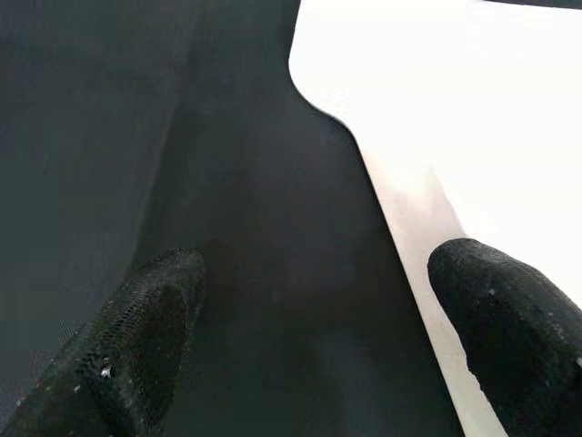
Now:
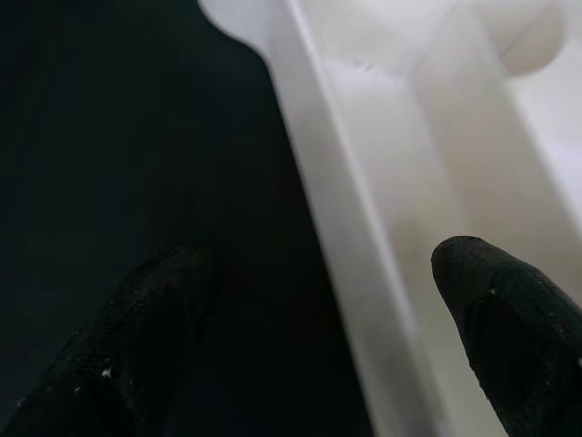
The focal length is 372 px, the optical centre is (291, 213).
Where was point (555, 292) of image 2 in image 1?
on the gripper
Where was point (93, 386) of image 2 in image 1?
on the gripper
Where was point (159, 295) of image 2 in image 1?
on the gripper
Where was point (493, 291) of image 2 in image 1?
on the gripper
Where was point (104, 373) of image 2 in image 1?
on the gripper
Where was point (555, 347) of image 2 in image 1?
on the gripper
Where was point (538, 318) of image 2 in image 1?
on the gripper
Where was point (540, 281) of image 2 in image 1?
on the gripper
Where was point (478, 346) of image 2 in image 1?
on the gripper
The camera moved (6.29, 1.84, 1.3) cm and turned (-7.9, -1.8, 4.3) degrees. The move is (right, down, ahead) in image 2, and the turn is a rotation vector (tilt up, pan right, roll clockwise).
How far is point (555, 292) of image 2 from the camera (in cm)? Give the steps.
In image 1: it moves with the camera, so can't triangulate
Depth ~ 6.5 cm
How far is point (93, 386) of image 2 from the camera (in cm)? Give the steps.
In image 1: it moves with the camera, so can't triangulate
Depth ~ 6.8 cm
